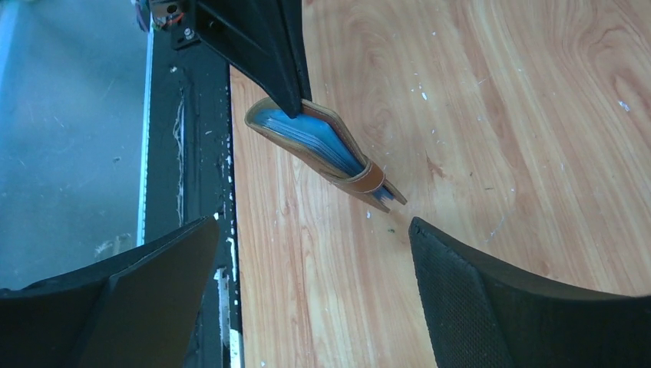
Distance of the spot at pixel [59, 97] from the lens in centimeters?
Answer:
I'd say 51.2 centimetres.
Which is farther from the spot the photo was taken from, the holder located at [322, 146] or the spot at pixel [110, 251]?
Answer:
Probably the spot at pixel [110, 251].
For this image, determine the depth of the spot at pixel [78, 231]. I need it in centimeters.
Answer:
Close to 41.4 centimetres.
